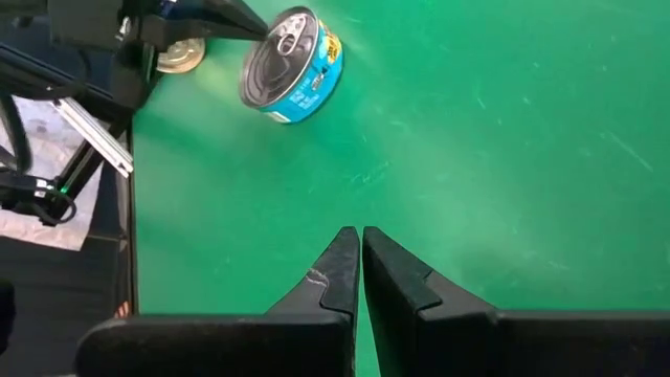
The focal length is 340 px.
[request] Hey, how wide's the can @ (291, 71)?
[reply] Maybe 7.6 cm.
